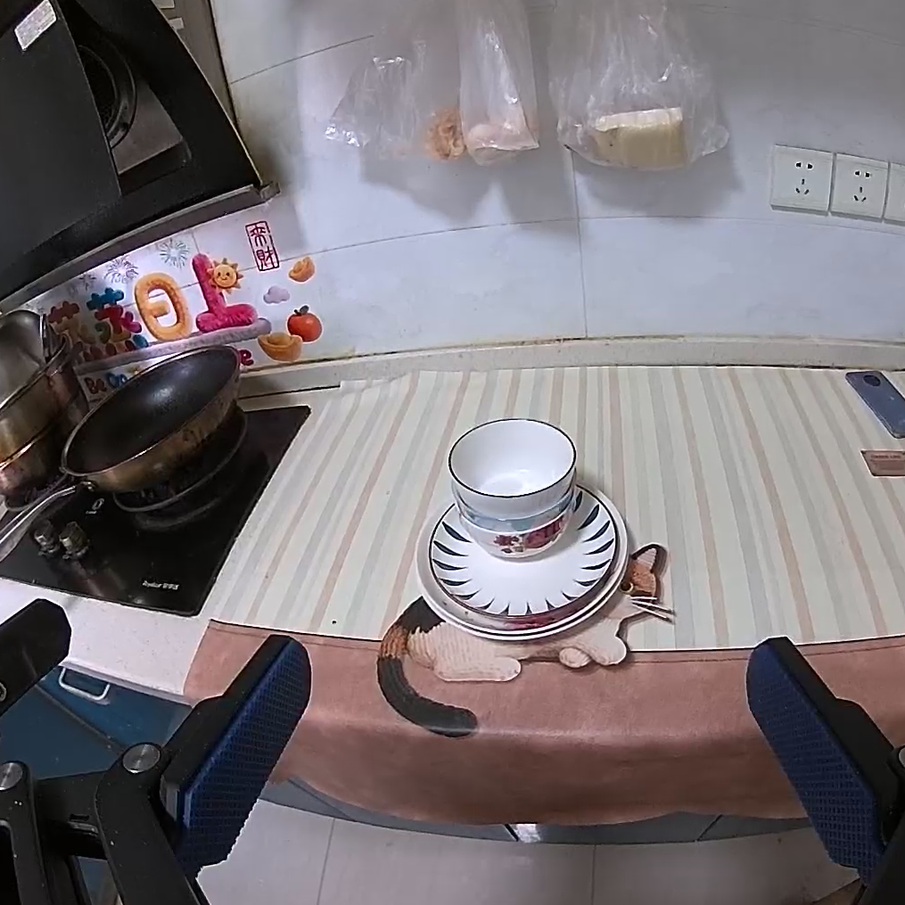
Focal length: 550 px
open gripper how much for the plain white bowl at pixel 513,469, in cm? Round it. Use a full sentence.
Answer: From the image, the width of the plain white bowl at pixel 513,469 is estimated at 11 cm.
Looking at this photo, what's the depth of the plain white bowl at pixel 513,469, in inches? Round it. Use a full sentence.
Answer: Relative to the camera, the plain white bowl at pixel 513,469 sits at a depth of 21 in.
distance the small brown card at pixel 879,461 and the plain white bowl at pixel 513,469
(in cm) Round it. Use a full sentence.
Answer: Going straight from the small brown card at pixel 879,461 to the plain white bowl at pixel 513,469 covers 49 cm.
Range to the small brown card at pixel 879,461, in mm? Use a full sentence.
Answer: The camera sees the small brown card at pixel 879,461 at a depth of 621 mm.
